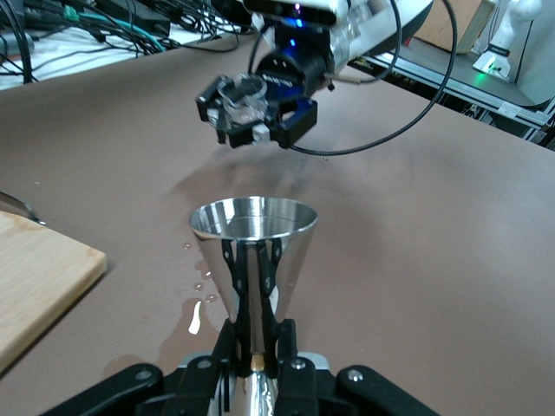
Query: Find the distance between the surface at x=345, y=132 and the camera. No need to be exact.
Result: 66 cm
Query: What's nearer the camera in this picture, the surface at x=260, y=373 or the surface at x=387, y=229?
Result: the surface at x=260, y=373
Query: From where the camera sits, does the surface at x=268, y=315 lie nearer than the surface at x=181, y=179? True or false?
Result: true
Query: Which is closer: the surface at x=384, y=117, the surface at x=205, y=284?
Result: the surface at x=205, y=284
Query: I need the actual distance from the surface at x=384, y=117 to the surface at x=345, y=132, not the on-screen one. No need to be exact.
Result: 20 cm
